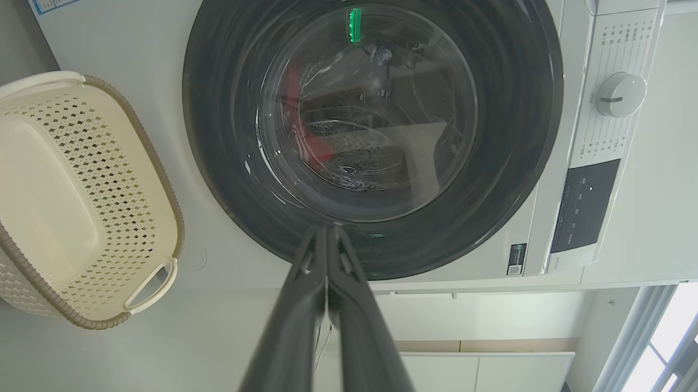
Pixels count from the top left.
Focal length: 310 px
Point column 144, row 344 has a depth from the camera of 58 cm.
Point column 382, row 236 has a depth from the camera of 45 cm.
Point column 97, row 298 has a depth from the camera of 37 cm.
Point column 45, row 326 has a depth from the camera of 39 cm.
